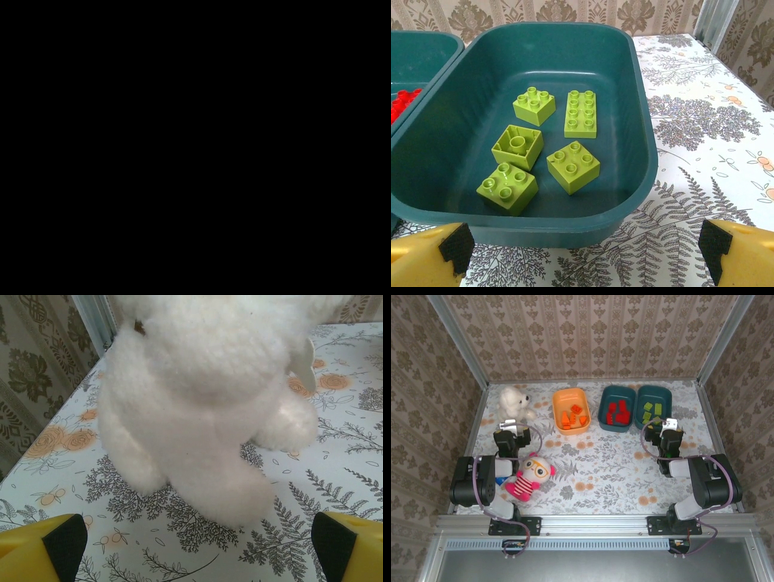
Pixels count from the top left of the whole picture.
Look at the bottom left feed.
In this wrist-cam shot, should you move up or down to point straight at the white plush bear located at 204,402?

up

What is the depth gap between the gripper fingertips and the white plush bear located at 204,402, along the approach direction only, in centimeters?

3.2 cm

side-to-side offset of the white plush bear located at 204,402 from fingertips
Use centimeters.

right by 0.3 cm

